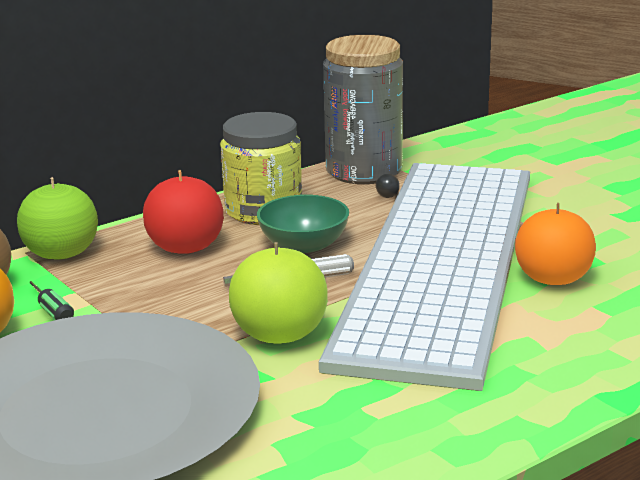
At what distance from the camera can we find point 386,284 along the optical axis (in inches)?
40.49

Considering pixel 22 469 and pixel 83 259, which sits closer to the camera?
pixel 22 469

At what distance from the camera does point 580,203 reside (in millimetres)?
1221

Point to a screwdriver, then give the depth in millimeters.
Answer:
(53,303), 1010 millimeters

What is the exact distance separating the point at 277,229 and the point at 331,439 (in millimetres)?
298

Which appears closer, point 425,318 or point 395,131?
point 425,318

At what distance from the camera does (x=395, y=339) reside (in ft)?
3.087

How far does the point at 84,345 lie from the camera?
95.8cm

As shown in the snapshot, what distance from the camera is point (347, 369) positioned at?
0.919 meters

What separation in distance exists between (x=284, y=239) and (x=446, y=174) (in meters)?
0.243

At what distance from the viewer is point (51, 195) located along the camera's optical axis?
43.16 inches

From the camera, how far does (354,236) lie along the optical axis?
1159 mm

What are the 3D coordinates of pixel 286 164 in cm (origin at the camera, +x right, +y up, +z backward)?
(-3.4, 7.6, -116.5)

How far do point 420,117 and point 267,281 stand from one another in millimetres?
1010

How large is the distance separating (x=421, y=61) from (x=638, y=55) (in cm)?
186.3

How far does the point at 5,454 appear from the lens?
82.5 cm

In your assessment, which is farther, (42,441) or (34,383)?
(34,383)

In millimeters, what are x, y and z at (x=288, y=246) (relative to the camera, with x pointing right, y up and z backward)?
(-30, -6, -1107)
